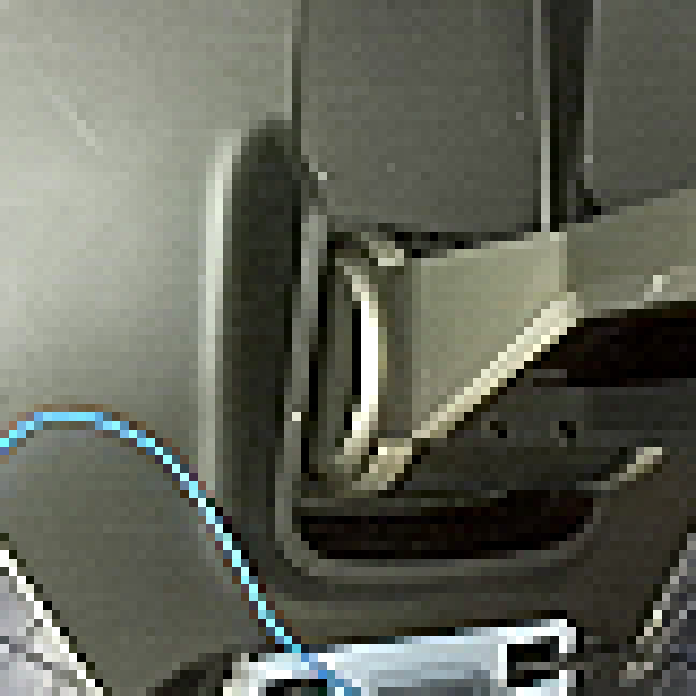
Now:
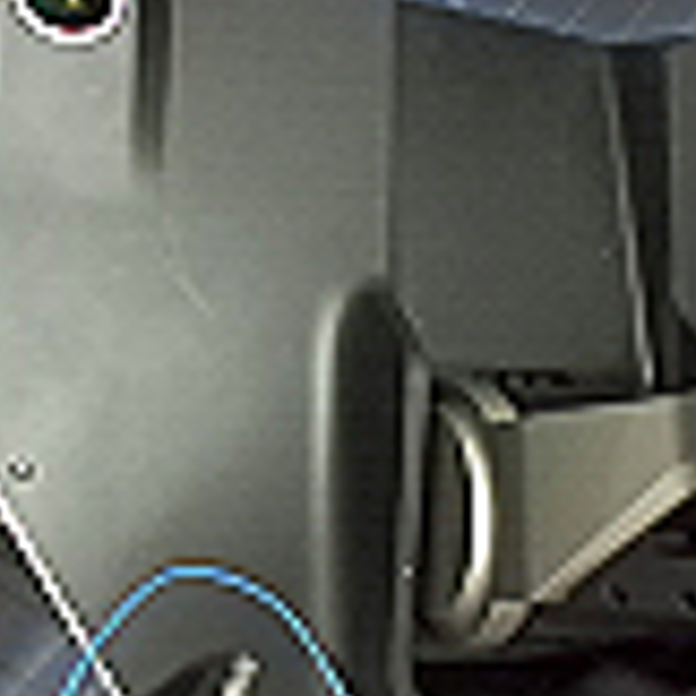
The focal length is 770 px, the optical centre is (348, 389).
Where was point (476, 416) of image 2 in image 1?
[373, 268]
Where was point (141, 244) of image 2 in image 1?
[14, 57]
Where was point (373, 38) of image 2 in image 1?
out of view
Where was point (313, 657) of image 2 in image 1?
[201, 510]
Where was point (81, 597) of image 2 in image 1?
out of view
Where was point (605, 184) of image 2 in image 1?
[523, 44]
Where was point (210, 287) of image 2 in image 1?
[93, 113]
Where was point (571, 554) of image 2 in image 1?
[455, 389]
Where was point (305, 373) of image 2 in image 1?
[196, 216]
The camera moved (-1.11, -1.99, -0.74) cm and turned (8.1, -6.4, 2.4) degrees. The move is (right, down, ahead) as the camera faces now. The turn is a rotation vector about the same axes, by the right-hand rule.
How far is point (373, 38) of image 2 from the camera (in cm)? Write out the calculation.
Same point in image 1: out of view, so can't triangulate
Estimated depth: about 43.2 cm
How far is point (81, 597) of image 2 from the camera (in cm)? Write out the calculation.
Same point in image 1: out of view, so can't triangulate
Estimated depth: about 35.0 cm
